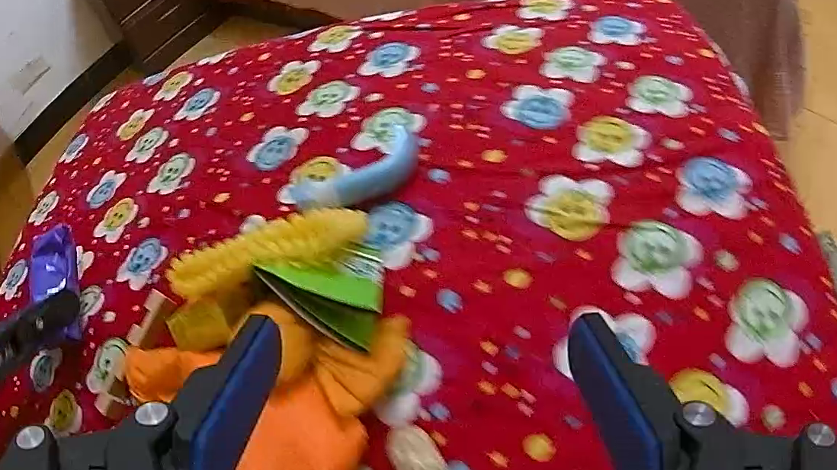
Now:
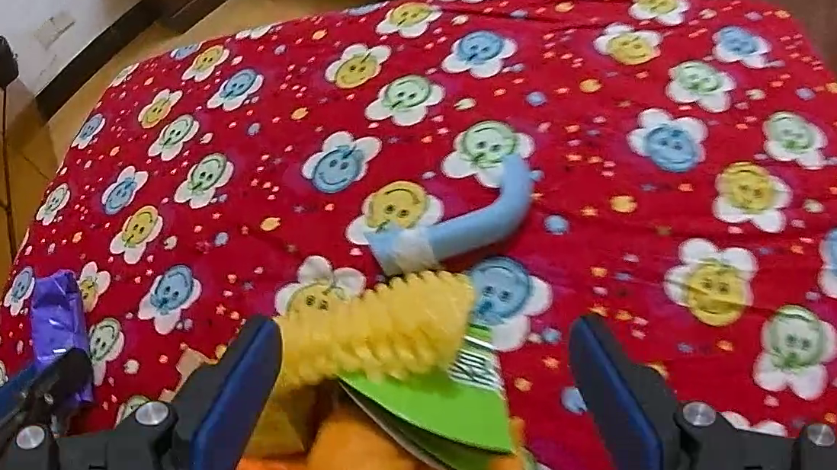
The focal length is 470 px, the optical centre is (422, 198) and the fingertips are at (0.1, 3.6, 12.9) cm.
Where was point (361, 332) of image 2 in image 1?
[271, 233]
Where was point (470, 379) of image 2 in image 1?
[355, 273]
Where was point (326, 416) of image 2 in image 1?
[249, 306]
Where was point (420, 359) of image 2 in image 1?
[310, 248]
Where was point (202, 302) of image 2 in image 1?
[167, 261]
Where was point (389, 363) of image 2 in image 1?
[290, 253]
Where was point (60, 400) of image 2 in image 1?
[50, 327]
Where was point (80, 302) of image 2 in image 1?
[73, 258]
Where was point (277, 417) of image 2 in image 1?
[213, 309]
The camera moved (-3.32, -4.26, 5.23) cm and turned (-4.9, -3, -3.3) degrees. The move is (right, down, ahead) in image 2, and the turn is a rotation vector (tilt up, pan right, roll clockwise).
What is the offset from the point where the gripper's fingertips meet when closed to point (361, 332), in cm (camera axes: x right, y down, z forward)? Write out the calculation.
Match in image 1: (271, 233)
Lens distortion: small
Corrected for the turn = (271, 233) rotated by (4.9, 3, 3.3) degrees = (297, 185)
Parallax in y = 185 - 332 = -147 px
Pixels from centre = 185 - 198 = -13 px
Depth = (focal length × move down - pixels from centre × move ahead) / parallax = (470 × (-4.26) - (-13) × 5.23) / (-147) = (-2002.2 - (-67.99)) / (-147) = -1934.21 / (-147) = 13.2 cm
Right of the camera ≈ -1.8 cm
Down from the camera ≈ 3.9 cm
Offset = (right, down, depth) - fingertips = (-1.8, 3.9, 13.2) - (0.1, 3.6, 12.9) = (-1.9, 0.3, 0.3) cm
Would closing now pinch that exact spot? yes
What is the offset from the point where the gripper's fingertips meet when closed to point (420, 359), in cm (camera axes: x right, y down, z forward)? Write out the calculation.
Match in image 1: (310, 248)
Lens distortion: small
Corrected for the turn = (310, 248) rotated by (4.9, 3, 3.3) degrees = (335, 202)
Parallax in y = 202 - 359 = -157 px
Pixels from centre = 202 - 198 = 4 px
Depth = (focal length × move down - pixels from centre × move ahead) / parallax = (470 × (-4.26) - 4 × 5.23) / (-157) = (-2002.2 - 20.92) / (-157) = -2023.12 / (-157) = 12.9 cm
Right of the camera ≈ -0.1 cm
Down from the camera ≈ 4.6 cm
Offset = (right, down, depth) - fingertips = (-0.1, 4.6, 12.9) - (0.1, 3.6, 12.9) = (-0.2, 1.0, 0.0) cm
Would closing now pinch that exact spot? yes
